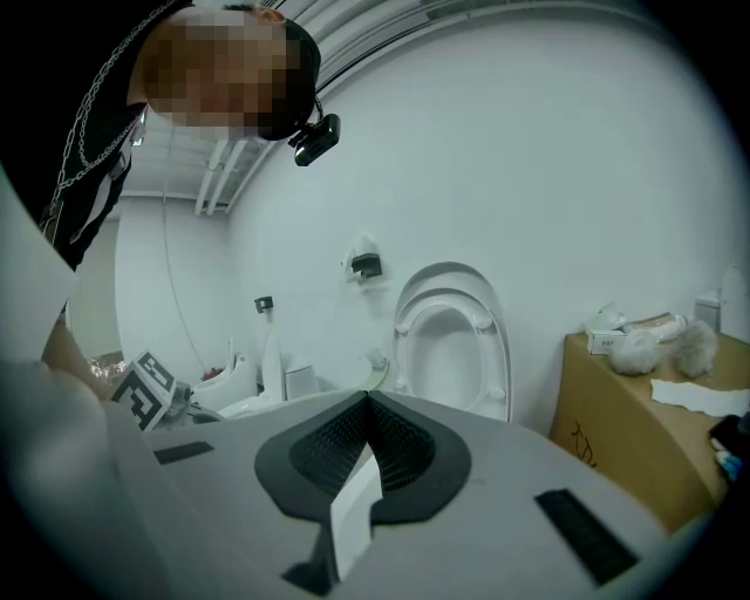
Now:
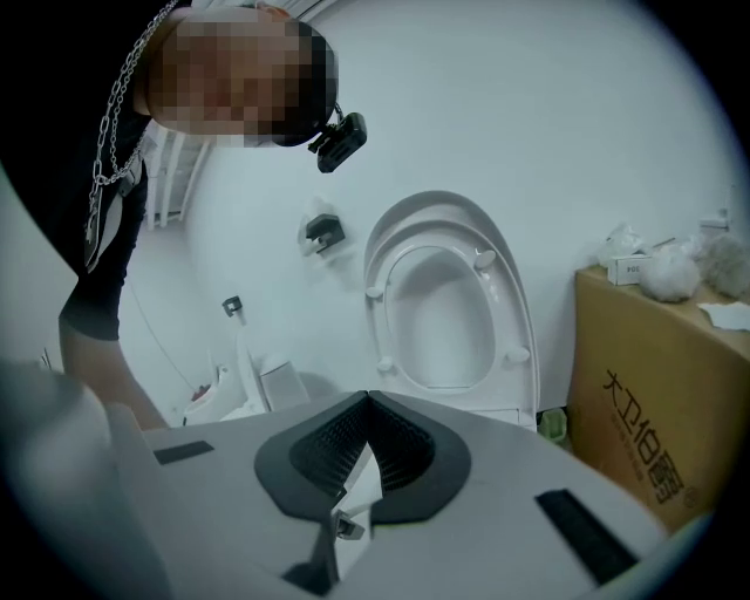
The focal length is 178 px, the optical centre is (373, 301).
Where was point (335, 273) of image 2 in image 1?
[368, 301]
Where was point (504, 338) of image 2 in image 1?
[488, 379]
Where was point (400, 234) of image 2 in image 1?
[429, 292]
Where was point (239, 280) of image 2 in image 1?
[276, 283]
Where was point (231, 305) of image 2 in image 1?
[263, 303]
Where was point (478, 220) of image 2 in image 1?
[487, 292]
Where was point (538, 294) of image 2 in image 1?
[530, 350]
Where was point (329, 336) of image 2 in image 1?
[351, 351]
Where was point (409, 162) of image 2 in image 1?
[445, 226]
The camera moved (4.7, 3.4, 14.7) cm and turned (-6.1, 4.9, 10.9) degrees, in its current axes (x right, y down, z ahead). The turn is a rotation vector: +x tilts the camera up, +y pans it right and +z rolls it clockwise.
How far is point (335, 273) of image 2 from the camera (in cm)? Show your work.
In image 1: (368, 301)
Lens distortion: small
Corrected for the turn = (368, 301) rotated by (6.1, -4.9, -10.9) degrees = (351, 284)
Parallax in x = 351 - 335 = 16 px
Pixels from centre = 351 - 373 = -22 px
Depth = (focal length * move right - pixels from centre * move ahead) / parallax = (178 * 4.7 - (-22) * 14.7) / 16 = (836.6 - (-323.4)) / 16 = 1160 / 16 = 72.5 cm
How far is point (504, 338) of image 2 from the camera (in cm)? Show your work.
In image 1: (488, 379)
Lens distortion: too large to triangulate
Depth by eye ≈ 28.2 cm
